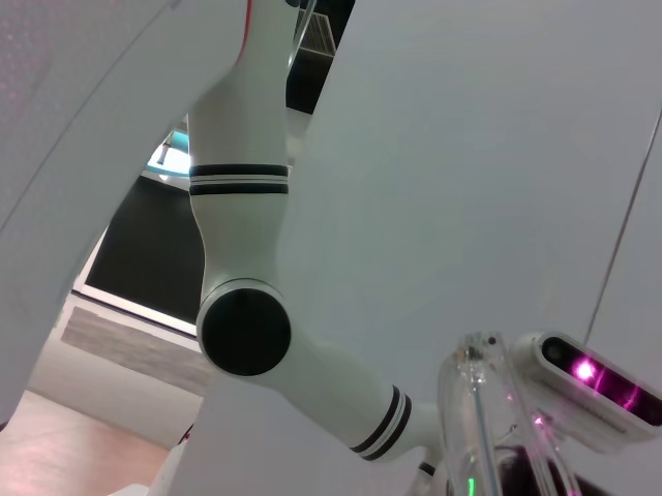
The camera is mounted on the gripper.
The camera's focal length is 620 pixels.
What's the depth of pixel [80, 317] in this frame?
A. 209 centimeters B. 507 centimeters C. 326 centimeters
B
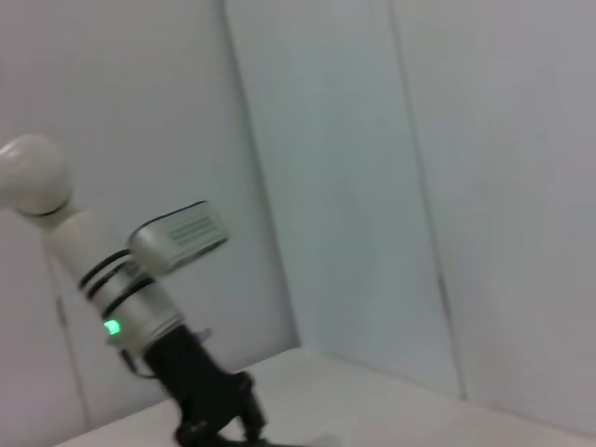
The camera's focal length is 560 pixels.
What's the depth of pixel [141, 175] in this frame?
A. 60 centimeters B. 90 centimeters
B
